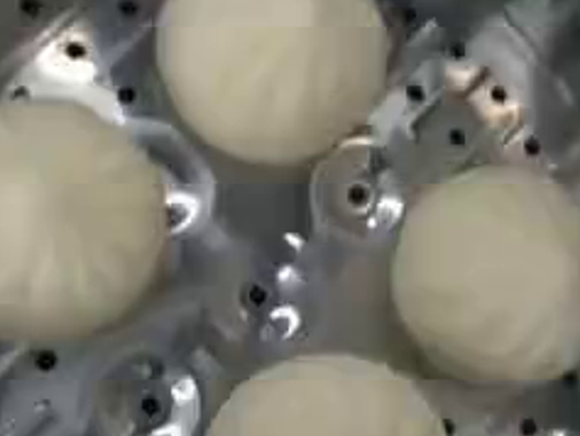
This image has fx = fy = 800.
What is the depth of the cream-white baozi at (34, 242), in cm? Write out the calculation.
Physical size ≈ 6.8 cm
Endpoints: (34, 101), (34, 341)
Size in the image = 341 − 101 = 240 px
Distance = focal length × physical size / size in the image = 800 × 6.8 / 240 = 22.7 cm
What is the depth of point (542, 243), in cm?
24.4
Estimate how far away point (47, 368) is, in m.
0.26
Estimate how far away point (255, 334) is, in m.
0.27
